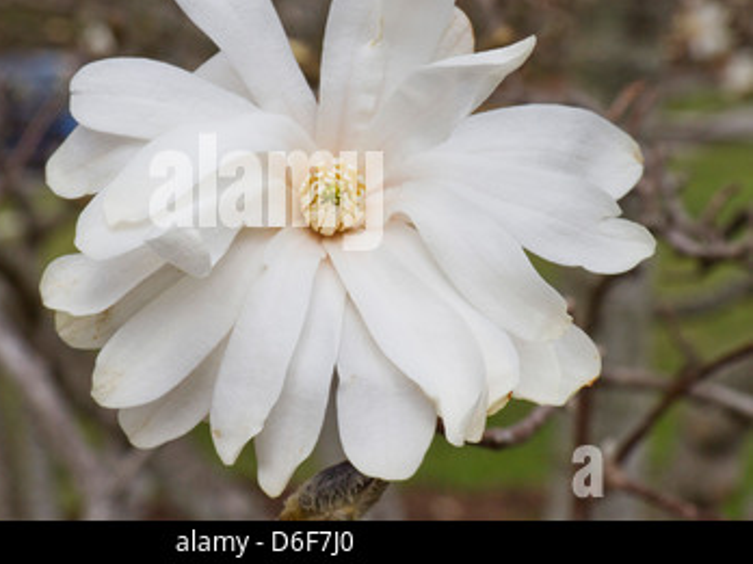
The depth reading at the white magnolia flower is 28 centimeters.
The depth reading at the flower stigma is 29 centimeters.
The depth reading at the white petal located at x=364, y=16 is 29 centimeters.
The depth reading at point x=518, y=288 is 28 centimeters.
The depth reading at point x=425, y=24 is 29 centimeters.
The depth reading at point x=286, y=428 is 28 centimeters.
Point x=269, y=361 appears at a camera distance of 27 centimeters.
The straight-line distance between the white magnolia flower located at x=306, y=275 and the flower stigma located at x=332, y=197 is 2 centimeters.
